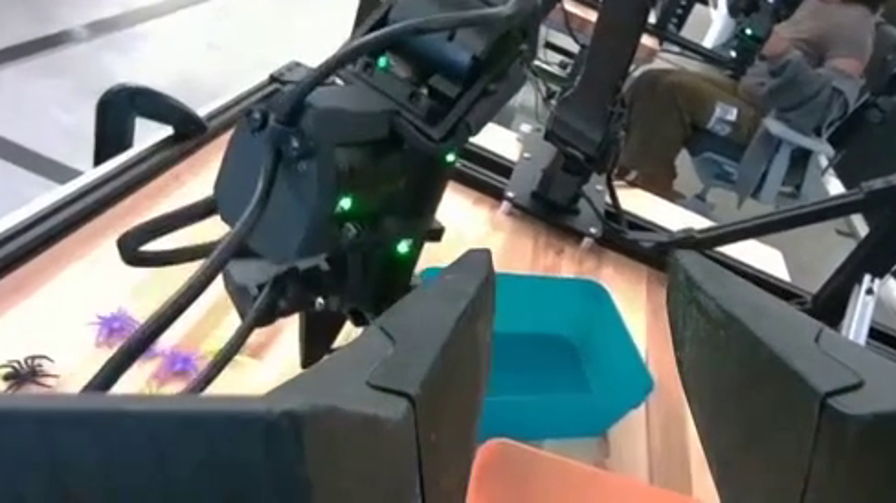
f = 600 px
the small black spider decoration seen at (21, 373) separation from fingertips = 43.4 centimetres.
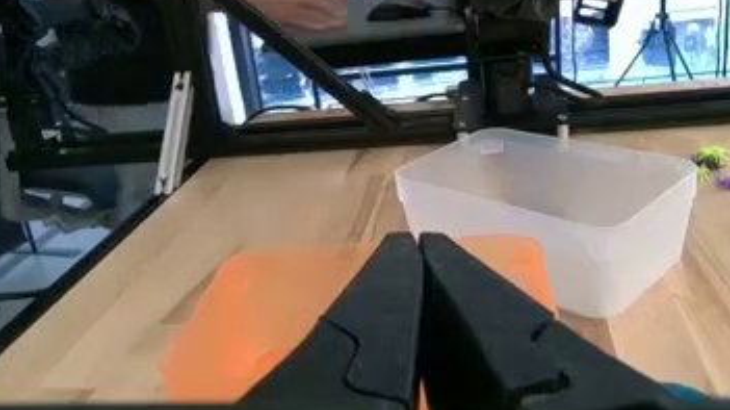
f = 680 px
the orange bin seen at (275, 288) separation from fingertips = 32.4 centimetres.
